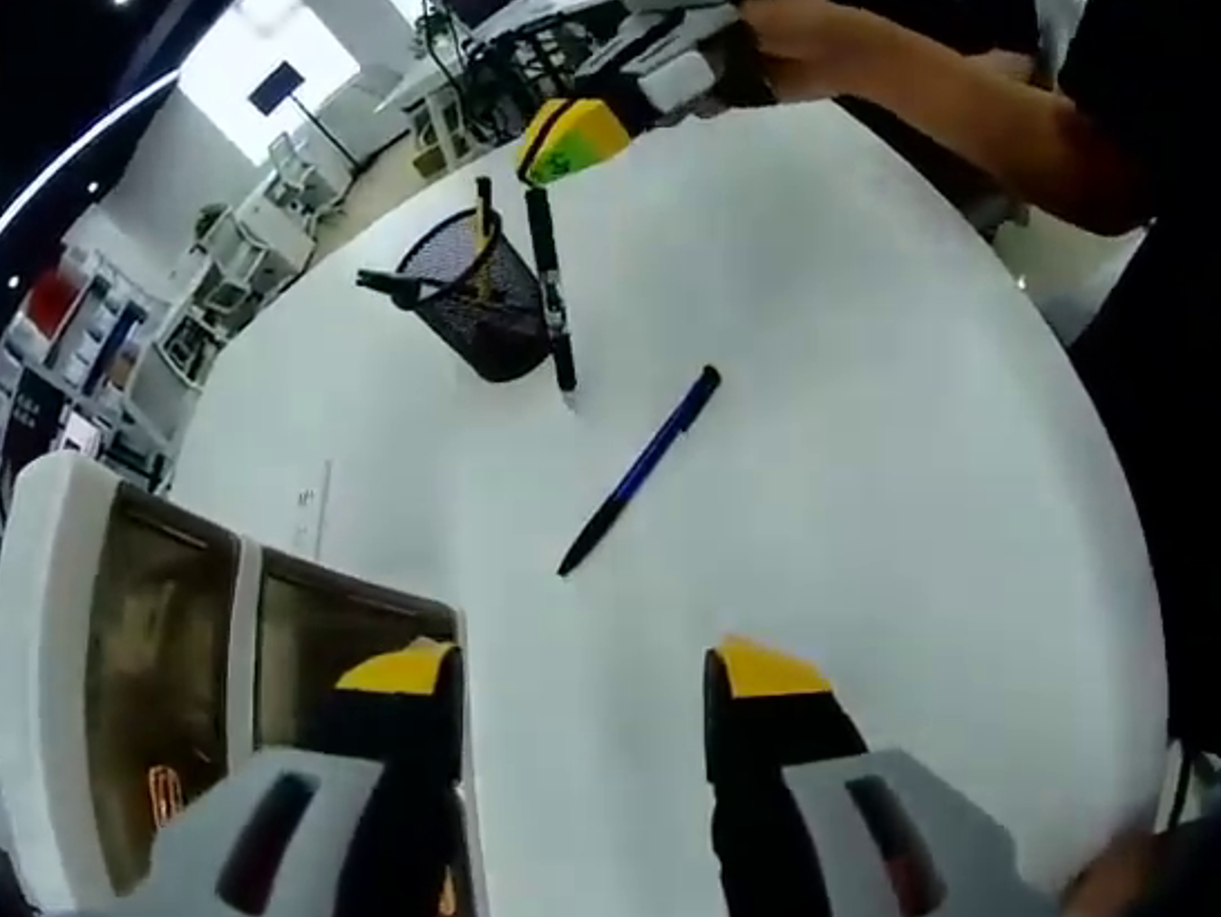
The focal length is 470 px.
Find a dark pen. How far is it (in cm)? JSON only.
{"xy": [692, 408], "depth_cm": 26.0}
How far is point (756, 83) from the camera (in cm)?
19.8
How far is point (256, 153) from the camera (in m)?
3.28
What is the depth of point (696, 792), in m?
0.17
